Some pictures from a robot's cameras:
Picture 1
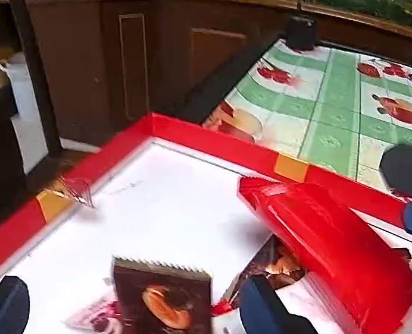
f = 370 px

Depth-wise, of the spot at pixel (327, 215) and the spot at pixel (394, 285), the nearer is the spot at pixel (394, 285).
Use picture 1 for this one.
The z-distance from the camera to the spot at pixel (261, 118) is 40.6 cm.
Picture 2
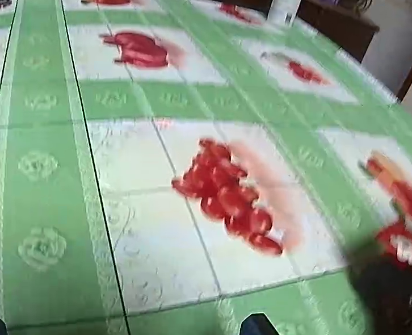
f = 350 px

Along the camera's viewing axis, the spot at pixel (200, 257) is 16.8 cm out.
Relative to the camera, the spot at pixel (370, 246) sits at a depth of 21.9 cm.
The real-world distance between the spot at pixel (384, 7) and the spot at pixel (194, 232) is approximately 170.1 cm.
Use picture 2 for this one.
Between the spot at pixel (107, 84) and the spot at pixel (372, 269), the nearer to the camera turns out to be the spot at pixel (372, 269).
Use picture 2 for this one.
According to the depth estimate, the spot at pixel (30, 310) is 12.1 cm from the camera.
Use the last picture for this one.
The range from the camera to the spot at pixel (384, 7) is 138.3 cm.
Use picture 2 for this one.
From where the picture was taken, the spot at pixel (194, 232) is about 17.9 cm away.
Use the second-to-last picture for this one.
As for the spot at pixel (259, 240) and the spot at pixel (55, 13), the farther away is the spot at pixel (55, 13).
